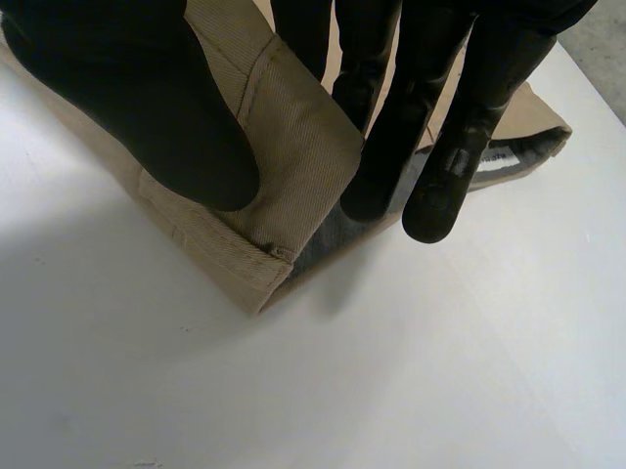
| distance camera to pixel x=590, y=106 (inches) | 20.6 |
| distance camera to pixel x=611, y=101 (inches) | 21.9 |
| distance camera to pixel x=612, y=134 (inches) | 20.4 |
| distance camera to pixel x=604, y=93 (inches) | 22.0 |
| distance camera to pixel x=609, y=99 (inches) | 21.9 |
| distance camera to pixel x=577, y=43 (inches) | 22.2 |
